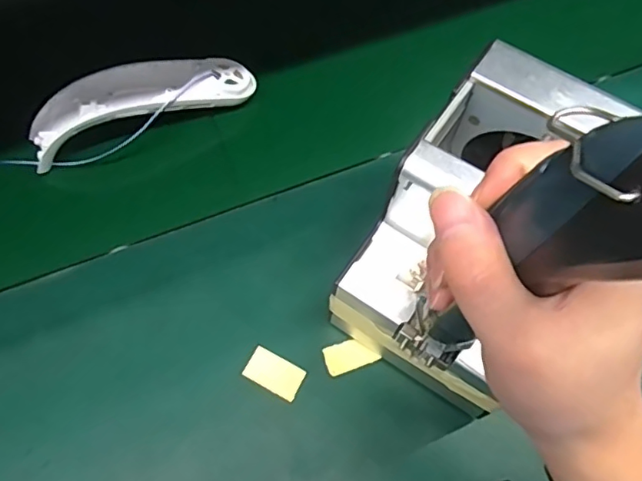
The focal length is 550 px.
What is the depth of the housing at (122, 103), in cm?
48.2
